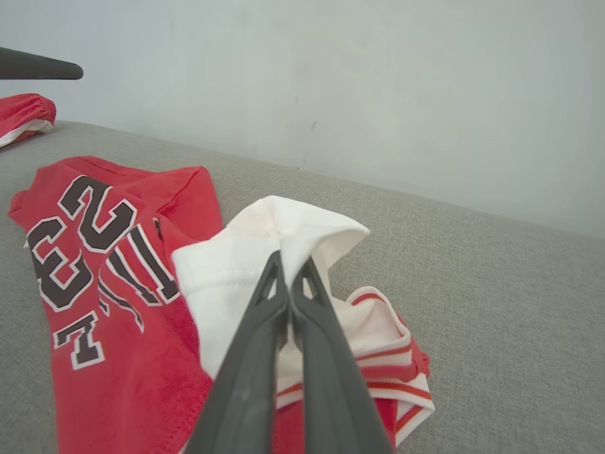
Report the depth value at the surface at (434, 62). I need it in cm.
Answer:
approximately 39.5 cm
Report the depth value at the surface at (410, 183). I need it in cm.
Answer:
approximately 50.1 cm
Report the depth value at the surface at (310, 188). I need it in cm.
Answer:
approximately 34.0 cm
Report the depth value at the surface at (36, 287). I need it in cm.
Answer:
approximately 21.3 cm
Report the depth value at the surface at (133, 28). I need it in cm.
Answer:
approximately 53.0 cm
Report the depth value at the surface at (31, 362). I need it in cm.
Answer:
approximately 17.4 cm
